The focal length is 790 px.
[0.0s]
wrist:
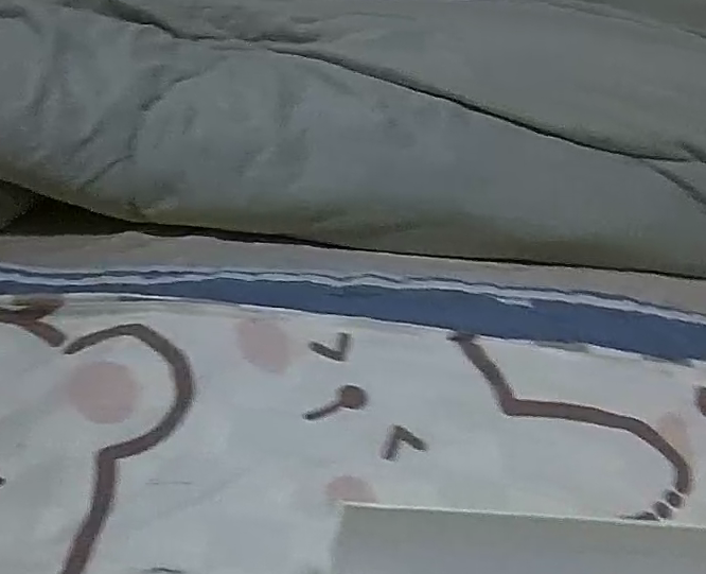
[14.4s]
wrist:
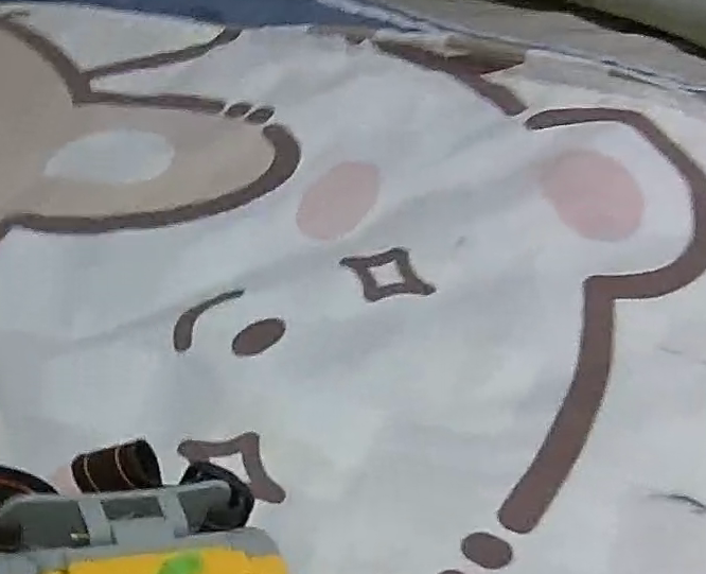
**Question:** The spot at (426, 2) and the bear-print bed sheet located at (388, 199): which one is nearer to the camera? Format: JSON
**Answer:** {"result": "bear-print bed sheet located at (388, 199)"}

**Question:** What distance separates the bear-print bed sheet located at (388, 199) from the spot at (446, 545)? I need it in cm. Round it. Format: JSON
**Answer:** {"result_cm": 15}

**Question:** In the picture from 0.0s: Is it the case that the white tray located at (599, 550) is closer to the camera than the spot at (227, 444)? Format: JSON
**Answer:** {"result": true}

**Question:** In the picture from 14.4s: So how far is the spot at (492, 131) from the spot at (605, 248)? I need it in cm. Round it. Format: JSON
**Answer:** {"result_cm": 8}

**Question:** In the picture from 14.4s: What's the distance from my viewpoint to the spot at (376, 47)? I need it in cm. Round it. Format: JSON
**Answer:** {"result_cm": 40}

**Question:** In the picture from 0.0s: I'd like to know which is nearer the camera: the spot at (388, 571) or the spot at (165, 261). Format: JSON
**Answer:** {"result": "spot at (388, 571)"}

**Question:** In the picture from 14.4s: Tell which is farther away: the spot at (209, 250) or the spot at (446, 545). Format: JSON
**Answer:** {"result": "spot at (209, 250)"}

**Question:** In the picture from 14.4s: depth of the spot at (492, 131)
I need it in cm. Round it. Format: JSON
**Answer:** {"result_cm": 34}

